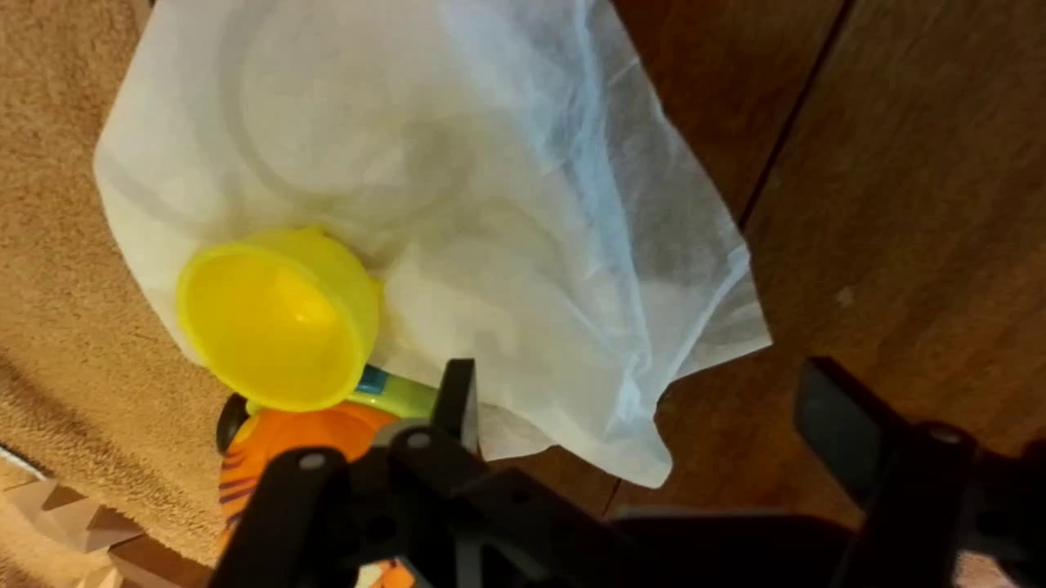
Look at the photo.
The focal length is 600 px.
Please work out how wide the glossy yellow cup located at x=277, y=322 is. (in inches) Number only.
2.4

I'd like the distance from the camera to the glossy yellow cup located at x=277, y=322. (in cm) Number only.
19.6

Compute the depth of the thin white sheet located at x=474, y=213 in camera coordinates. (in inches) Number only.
7.0

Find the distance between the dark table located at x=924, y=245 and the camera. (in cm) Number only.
18.2

